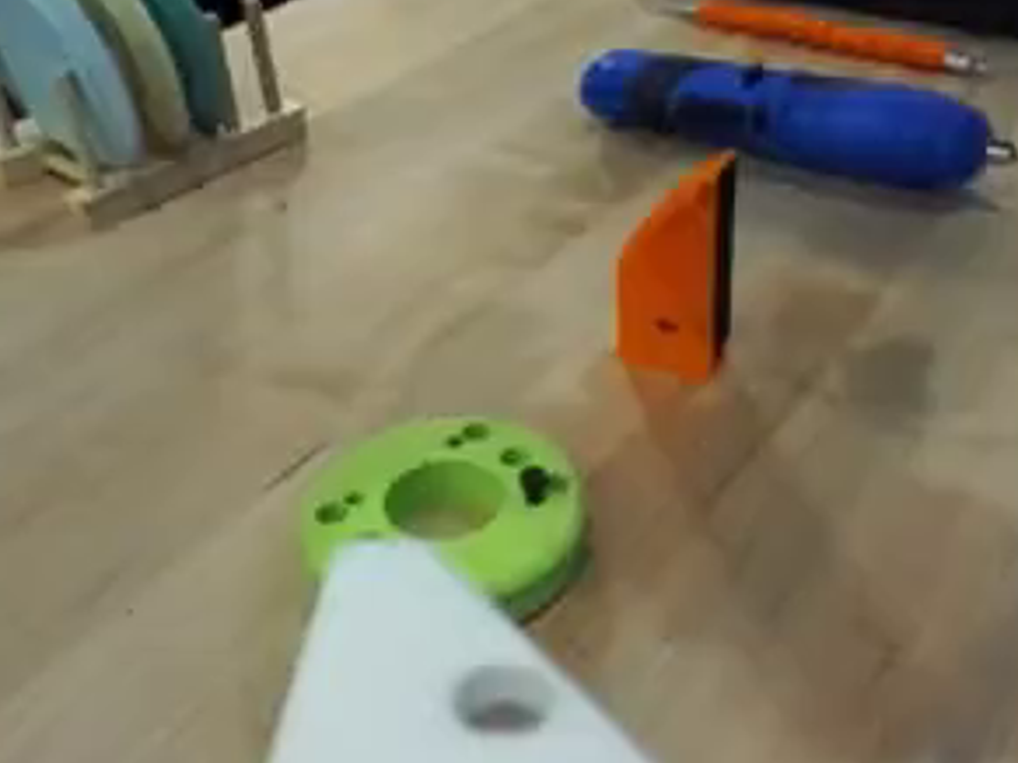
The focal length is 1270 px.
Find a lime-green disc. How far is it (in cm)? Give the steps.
Pixel: (463, 488)
Edges: (314, 482), (582, 534)
Span in the image = sqrt((582 - 314)^2 + (534 - 482)^2) = 273 px
Actual span: about 8.9 cm
Depth = focal length * actual span / span in the image = 1270 * 8.9 / 273 = 41.4 cm
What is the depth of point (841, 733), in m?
0.35
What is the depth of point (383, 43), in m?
0.76
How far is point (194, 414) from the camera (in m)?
0.47
